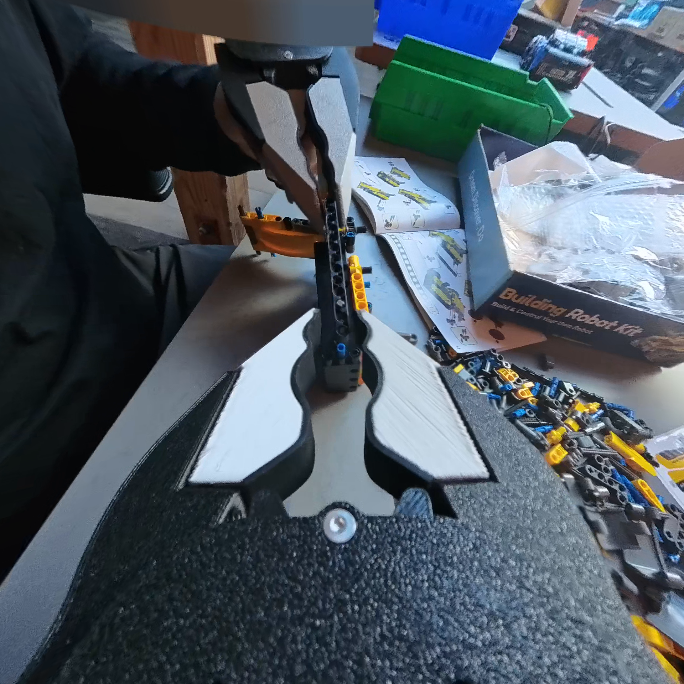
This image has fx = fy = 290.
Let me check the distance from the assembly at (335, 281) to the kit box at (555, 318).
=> About 23.6 cm
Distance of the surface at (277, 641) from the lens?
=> About 3.9 cm
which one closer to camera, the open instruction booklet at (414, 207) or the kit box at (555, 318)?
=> The kit box
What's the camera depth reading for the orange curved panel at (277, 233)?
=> About 23.0 cm
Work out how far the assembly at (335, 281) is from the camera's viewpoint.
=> About 17.0 cm
